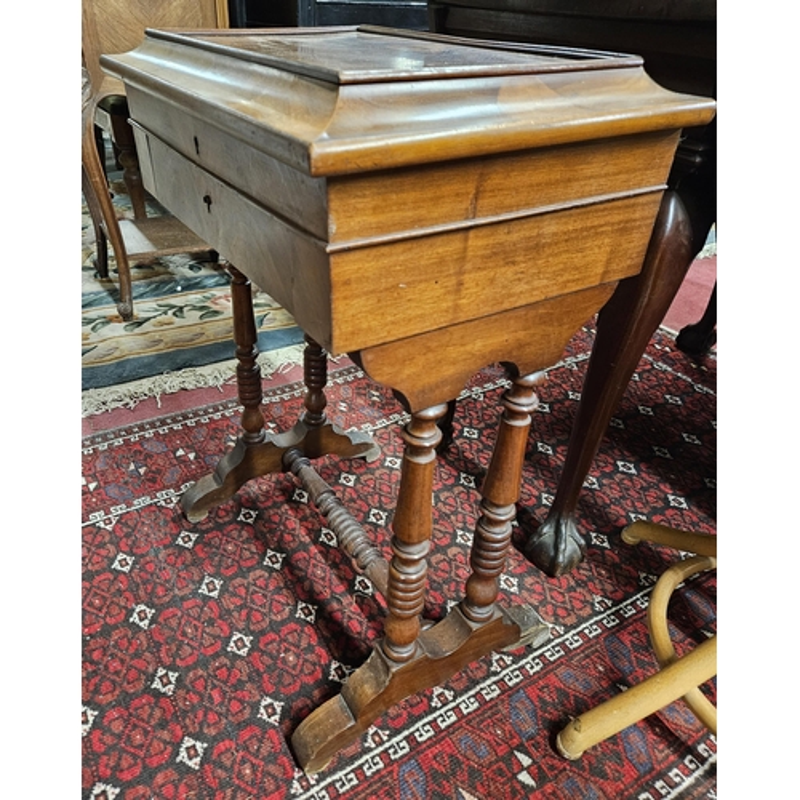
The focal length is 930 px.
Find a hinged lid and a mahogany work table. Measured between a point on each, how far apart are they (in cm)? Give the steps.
Hinged lid: pixel (394, 95), depth: about 78.6 cm
Mahogany work table: pixel (404, 264), depth: about 81.5 cm
Difference across the image: about 13.9 cm
Depth difference = 81.5 - 78.6 = 2.9 cm
Distance = sqrt(difference across the image^2 + depth difference^2) = sqrt(13.9^2 + 2.9^2) = 14.2 cm
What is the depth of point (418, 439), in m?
0.944
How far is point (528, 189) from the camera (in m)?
0.847
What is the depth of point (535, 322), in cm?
95.3
